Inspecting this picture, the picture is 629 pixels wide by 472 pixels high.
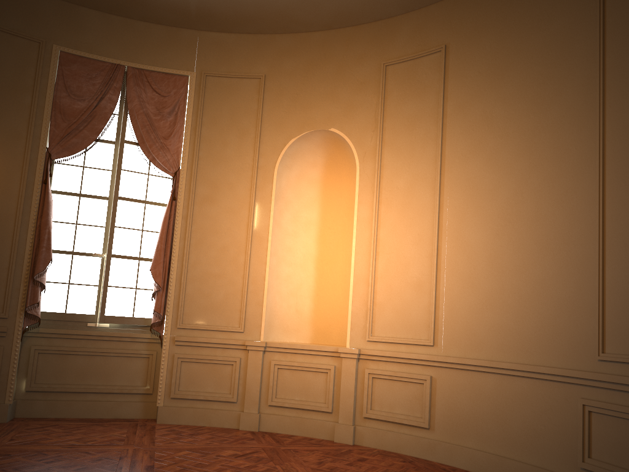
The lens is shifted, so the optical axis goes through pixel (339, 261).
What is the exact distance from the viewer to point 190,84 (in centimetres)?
598

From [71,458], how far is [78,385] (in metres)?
1.74

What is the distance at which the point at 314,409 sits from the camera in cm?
533

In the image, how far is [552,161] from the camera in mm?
4117

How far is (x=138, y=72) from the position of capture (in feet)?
19.4

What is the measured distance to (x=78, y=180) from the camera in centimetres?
579

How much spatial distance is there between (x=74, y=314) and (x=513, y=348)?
170 inches

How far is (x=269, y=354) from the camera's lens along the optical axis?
558cm

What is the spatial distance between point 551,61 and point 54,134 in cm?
472

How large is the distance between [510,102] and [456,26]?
3.56 ft

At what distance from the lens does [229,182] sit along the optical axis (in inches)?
231

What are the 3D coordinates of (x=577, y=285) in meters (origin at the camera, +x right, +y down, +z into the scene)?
(1.66, 0.17, 3.79)

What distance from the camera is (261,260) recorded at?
18.8 feet

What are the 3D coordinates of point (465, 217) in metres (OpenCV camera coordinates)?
(1.10, -0.38, 4.75)

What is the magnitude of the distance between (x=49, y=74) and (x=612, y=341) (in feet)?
18.6

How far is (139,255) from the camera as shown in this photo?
5846mm

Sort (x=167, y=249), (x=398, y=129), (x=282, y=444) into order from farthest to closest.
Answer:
(x=167, y=249), (x=398, y=129), (x=282, y=444)

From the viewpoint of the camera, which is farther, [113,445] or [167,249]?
[167,249]

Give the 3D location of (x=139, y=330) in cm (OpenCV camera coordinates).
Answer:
(-213, 74, 580)

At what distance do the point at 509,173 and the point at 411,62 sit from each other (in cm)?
168

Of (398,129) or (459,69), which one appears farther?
(398,129)

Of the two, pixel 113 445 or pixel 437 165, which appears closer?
pixel 113 445

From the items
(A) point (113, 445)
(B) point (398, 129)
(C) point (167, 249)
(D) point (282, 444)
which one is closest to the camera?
(A) point (113, 445)
